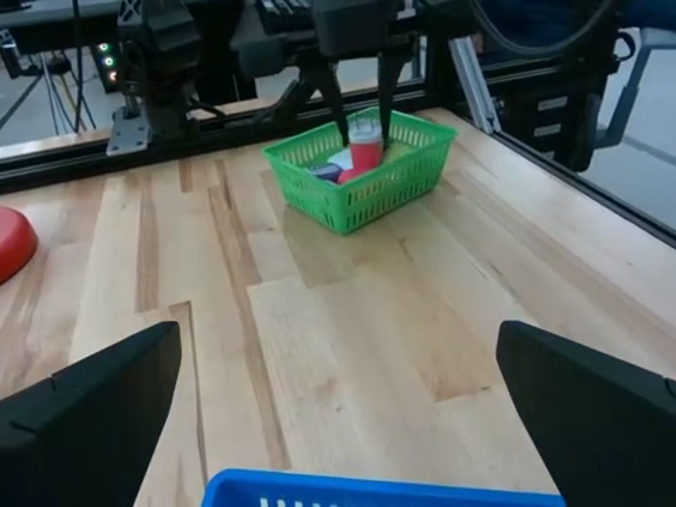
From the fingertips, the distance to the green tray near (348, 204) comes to 0.282 meters.
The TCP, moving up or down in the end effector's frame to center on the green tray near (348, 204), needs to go 0.034 meters down.
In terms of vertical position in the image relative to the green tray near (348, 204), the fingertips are further down.
